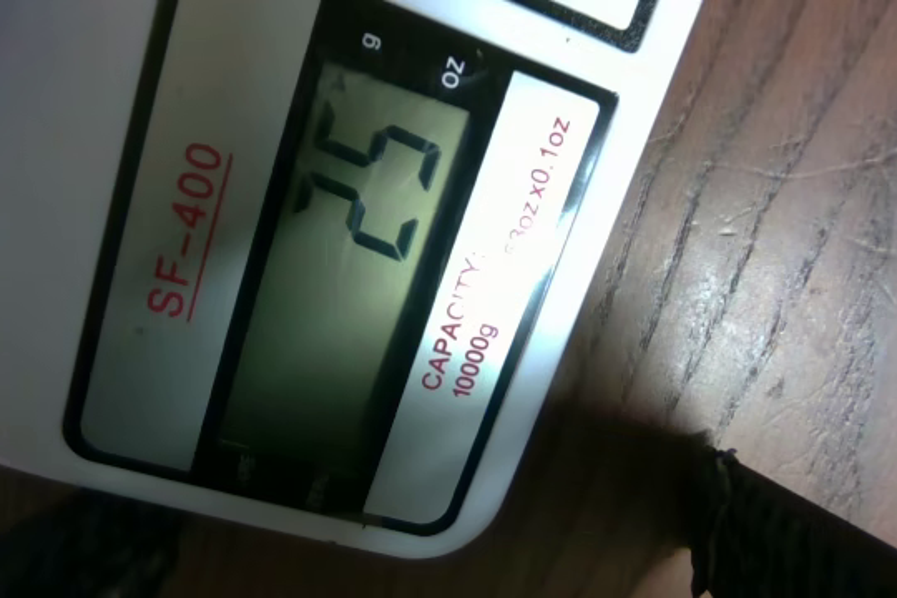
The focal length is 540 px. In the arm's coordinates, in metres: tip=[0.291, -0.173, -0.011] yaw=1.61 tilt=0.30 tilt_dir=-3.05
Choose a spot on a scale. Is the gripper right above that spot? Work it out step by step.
Scale: at (263, 201)
Going straight down, the gripper lands at: (432, 490)
Error right in the image ≈ -0.022 m
Error up in the image ≈ 0.049 m
Image right, in the arm's axes = (cos(yaw), sin(yaw)) = (cos(1.61), sin(1.61)) = (-0.039, 0.999)
Image up, in the arm's axes = (-sin(yaw), cos(yaw)) = (-0.999, -0.039)
Move = error right · image right + error up · image up = -0.022 · (-0.039, 0.999) + 0.049 · (-0.999, -0.039) = (-0.048, -0.024) m
Target = tip + move = (0.291, -0.173) + (-0.048, -0.024) = (0.243, -0.197) m
Distance to move = √((-0.048)² + (-0.024)²) = 0.054 m
Lined up (within 0.02 m)? 0.054 ≥ 0.02, so no
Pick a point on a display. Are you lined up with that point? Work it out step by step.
Display: at (381, 138)
Going straight down, the gripper lands at: (432, 490)
Error right in the image ≈ -0.007 m
Error up in the image ≈ 0.057 m
Image right, in the arm's axes = (cos(yaw), sin(yaw)) = (cos(1.61), sin(1.61)) = (-0.039, 0.999)
Image up, in the arm's axes = (-sin(yaw), cos(yaw)) = (-0.999, -0.039)
Move = error right · image right + error up · image up = -0.007 · (-0.039, 0.999) + 0.057 · (-0.999, -0.039) = (-0.057, -0.009) m
Target = tip + move = (0.291, -0.173) + (-0.057, -0.009) = (0.234, -0.182) m
Distance to move = √((-0.057)² + (-0.009)²) = 0.058 m
Lined up (within 0.02 m)? 0.058 ≥ 0.02, so no
